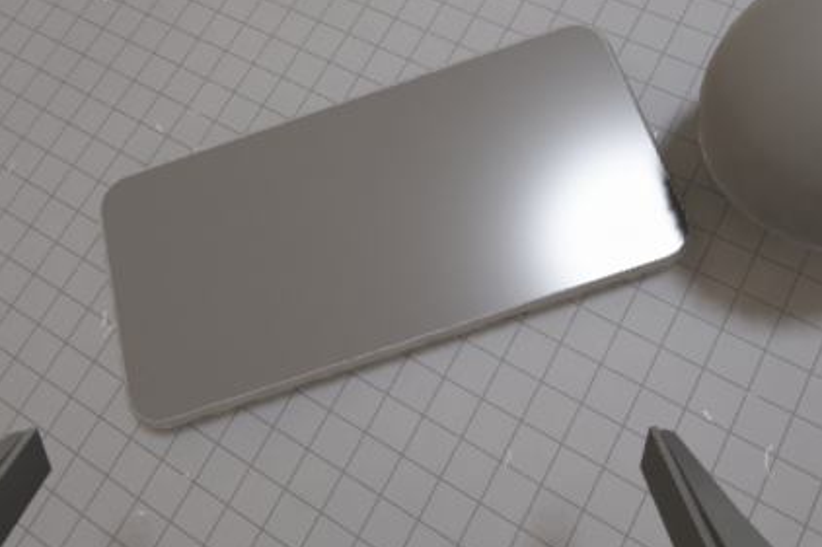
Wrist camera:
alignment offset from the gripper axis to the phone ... right by 0.3 centimetres, up by 0.2 centimetres
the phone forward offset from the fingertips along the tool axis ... 8.0 centimetres
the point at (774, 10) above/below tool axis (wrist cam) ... up by 6.1 centimetres
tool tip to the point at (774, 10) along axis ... 5.8 centimetres
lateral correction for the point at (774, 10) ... right
